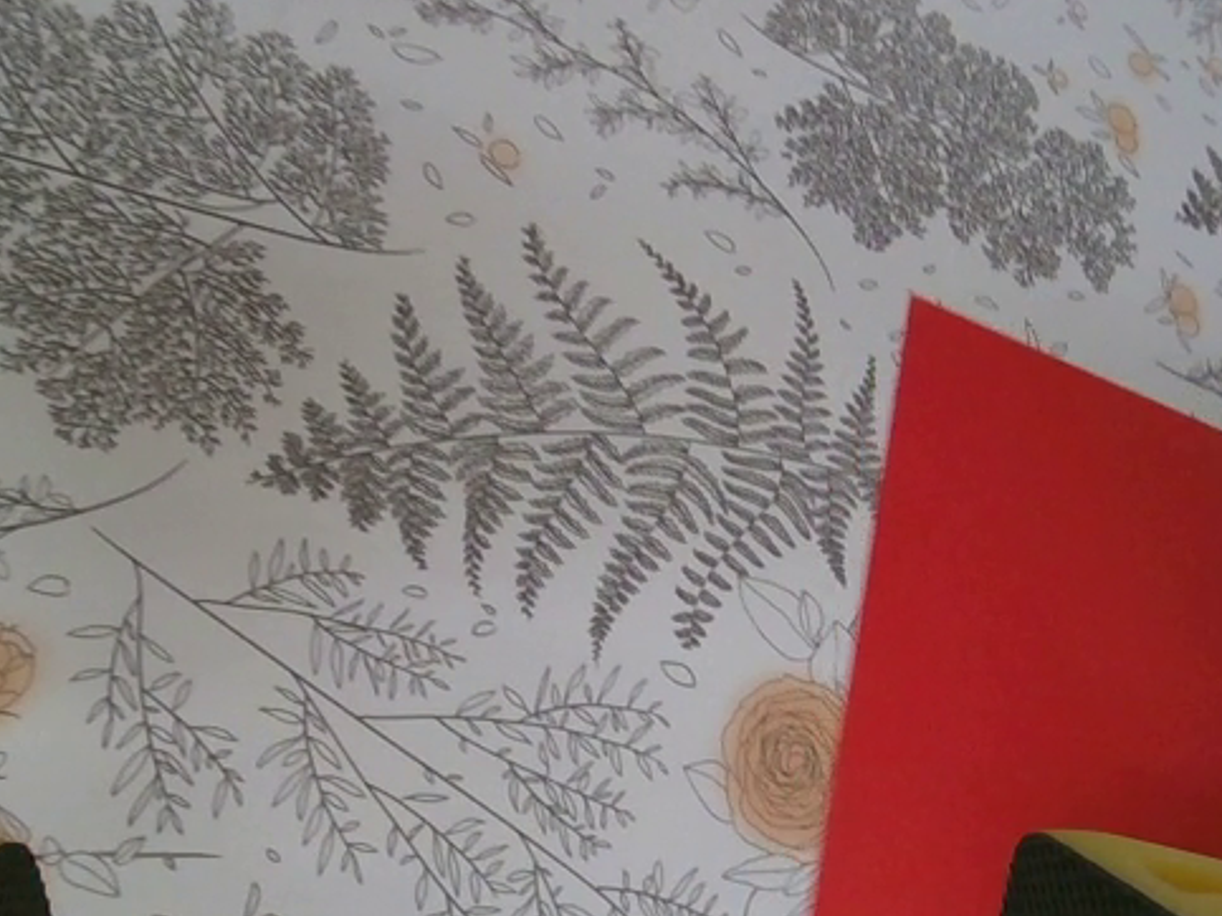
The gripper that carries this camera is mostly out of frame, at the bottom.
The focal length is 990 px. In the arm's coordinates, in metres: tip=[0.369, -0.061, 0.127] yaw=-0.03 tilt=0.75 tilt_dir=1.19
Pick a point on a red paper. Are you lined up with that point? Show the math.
Red paper: pixel (1084, 646)
Spot straight below the gripper: (351, 823)
Offset right in the picture: about 0.191 m
Offset up in the picture: about 0.039 m
Picture right, in the arm's axes = (cos(yaw), sin(yaw)) = (cos(-0.03), sin(-0.03)) = (1.000, -0.030)
Picture up, in the arm's axes = (-sin(yaw), cos(yaw)) = (0.030, 1.000)
Move = offset right * picture right + offset up * picture up = 0.191 * (1.000, -0.030) + 0.039 * (0.030, 1.000) = (0.192, 0.033) m
Target = tip + move = (0.369, -0.061) + (0.192, 0.033) = (0.561, -0.028) m
Length of the move = sqrt(0.192^2 + 0.033^2) = 0.195 m
Lined up (within 0.02 m)? 0.195 >= 0.02, so no
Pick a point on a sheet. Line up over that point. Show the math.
Sheet: pixel (289, 368)
Spot straight below the gripper: (351, 823)
Offset right in the picture: about -0.017 m
Offset up in the picture: about 0.095 m
Picture right, in the arm's axes = (cos(yaw), sin(yaw)) = (cos(-0.03), sin(-0.03)) = (1.000, -0.030)
Picture up, in the arm's axes = (-sin(yaw), cos(yaw)) = (0.030, 1.000)
Move = offset right * picture right + offset up * picture up = -0.017 * (1.000, -0.030) + 0.095 * (0.030, 1.000) = (-0.014, 0.096) m
Target = tip + move = (0.369, -0.061) + (-0.014, 0.096) = (0.355, 0.035) m
Length of the move = sqrt((-0.014)^2 + 0.096^2) = 0.097 m
Lined up to begin with (within 0.02 m)? 0.097 >= 0.02, so no
